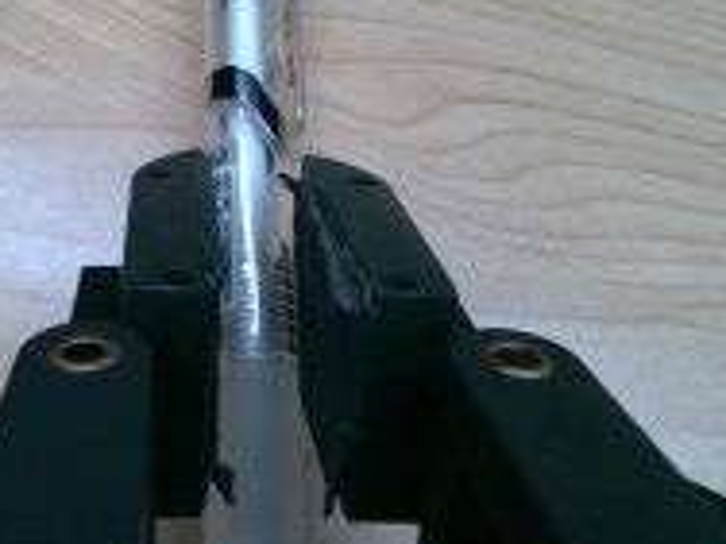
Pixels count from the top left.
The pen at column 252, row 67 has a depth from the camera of 11.4 centimeters.
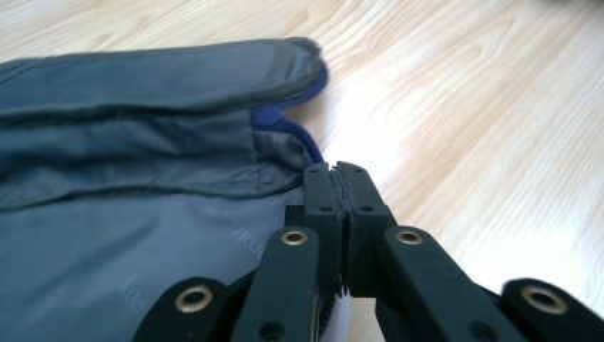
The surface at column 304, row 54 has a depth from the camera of 19.4 centimeters.
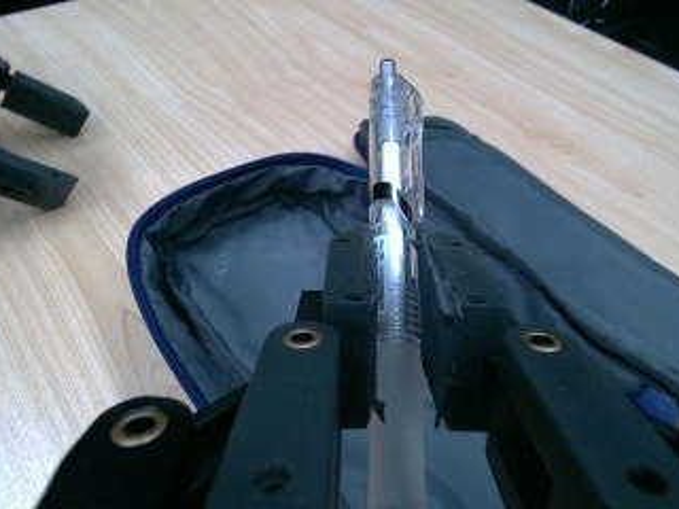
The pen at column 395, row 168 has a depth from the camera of 12.3 centimeters.
